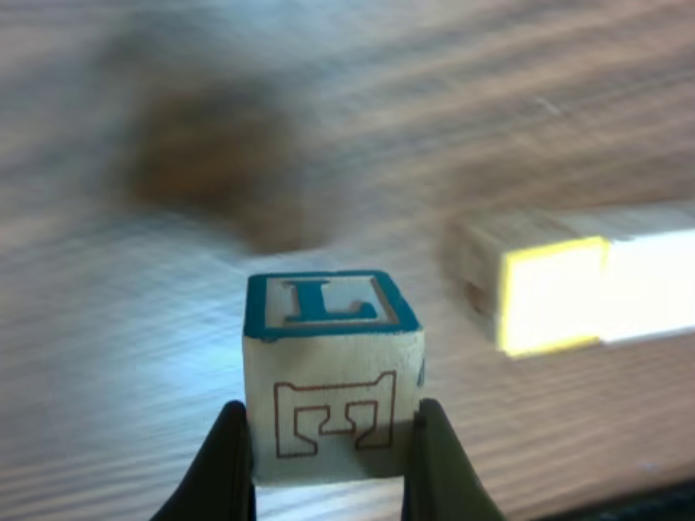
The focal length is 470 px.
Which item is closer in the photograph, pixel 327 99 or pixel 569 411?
pixel 327 99

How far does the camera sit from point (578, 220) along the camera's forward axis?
14.5cm

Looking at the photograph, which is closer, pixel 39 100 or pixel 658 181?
pixel 39 100

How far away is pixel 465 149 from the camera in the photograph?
13.8 cm

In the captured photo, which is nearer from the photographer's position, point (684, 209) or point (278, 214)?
point (278, 214)

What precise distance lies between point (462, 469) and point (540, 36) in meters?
0.117

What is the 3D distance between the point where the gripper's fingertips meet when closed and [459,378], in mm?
87

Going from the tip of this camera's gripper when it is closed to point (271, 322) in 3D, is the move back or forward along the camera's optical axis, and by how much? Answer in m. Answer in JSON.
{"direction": "back", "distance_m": 0.017}

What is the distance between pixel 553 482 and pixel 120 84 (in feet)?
0.714

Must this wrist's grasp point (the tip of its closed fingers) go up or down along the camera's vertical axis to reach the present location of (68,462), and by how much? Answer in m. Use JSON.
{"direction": "down", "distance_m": 0.029}

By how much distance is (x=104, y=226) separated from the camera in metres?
0.120

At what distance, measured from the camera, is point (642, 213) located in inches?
5.93

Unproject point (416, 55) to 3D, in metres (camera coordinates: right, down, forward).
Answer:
(0.018, -0.054, 0.124)

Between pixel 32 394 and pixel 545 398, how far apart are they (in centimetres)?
17.5

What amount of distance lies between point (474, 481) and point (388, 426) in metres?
0.019

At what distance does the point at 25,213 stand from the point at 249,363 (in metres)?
0.082

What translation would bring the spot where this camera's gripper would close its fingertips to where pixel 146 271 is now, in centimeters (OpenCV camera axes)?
(-4.9, -3.1, 3.1)

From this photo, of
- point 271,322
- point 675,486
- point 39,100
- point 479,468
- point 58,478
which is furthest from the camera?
point 675,486

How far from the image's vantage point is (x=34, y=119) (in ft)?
0.350

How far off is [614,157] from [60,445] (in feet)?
0.637

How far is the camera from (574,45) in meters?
0.135

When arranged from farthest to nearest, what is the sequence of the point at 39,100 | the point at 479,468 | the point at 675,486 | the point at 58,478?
the point at 675,486
the point at 479,468
the point at 58,478
the point at 39,100

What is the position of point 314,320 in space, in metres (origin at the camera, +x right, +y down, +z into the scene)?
(-0.006, 0.010, 0.079)

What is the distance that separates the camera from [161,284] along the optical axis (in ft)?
0.423

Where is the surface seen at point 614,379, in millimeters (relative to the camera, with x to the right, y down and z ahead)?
(105, 47, 189)

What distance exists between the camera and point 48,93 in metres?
0.105

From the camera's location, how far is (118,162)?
11.5cm
